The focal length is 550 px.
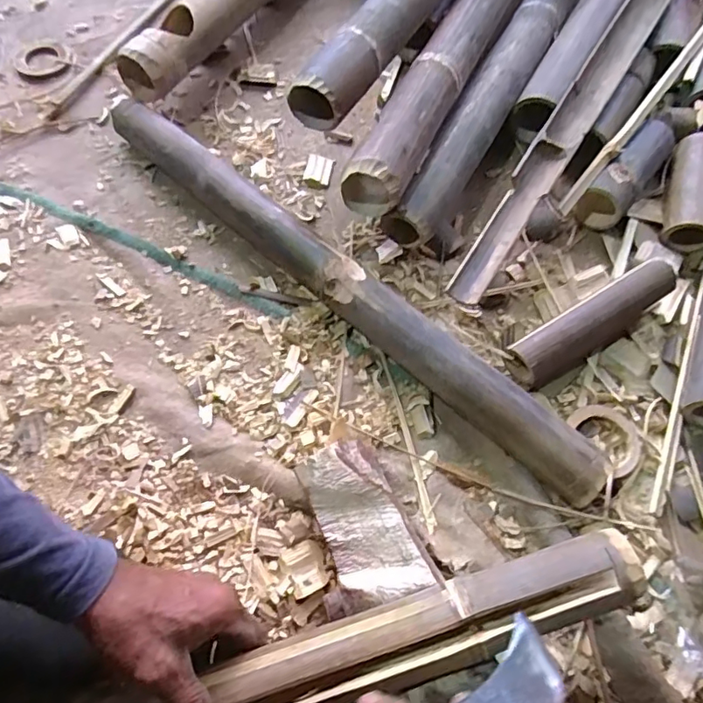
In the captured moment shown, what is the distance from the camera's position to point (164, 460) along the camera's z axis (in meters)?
0.52

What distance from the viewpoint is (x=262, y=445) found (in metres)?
0.53

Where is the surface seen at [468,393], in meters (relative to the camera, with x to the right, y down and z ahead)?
(0.108, 0.038, 0.503)

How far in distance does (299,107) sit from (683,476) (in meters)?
0.52

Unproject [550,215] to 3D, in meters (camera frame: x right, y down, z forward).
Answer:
(0.236, -0.161, 0.647)

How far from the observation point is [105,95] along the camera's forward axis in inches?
27.22

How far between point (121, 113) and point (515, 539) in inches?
24.55

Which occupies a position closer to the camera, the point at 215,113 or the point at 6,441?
the point at 6,441

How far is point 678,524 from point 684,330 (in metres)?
0.21

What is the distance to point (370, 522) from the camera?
0.46 m

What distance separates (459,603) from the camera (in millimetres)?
392

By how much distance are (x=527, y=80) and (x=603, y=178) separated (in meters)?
0.16

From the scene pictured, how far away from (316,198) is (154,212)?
7.44 inches

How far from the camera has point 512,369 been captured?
559 mm

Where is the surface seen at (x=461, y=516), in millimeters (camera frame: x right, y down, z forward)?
(101, 151, 501)

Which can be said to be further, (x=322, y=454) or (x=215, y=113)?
(x=215, y=113)

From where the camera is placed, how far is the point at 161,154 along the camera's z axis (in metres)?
0.63

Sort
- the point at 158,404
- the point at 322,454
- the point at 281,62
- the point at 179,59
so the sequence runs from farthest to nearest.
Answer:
the point at 281,62
the point at 179,59
the point at 158,404
the point at 322,454

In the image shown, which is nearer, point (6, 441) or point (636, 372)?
point (6, 441)

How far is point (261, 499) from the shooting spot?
0.51m

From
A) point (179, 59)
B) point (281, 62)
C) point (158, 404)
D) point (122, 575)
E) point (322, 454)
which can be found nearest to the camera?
point (122, 575)

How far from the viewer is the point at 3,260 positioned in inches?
23.12

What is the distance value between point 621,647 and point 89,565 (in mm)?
414
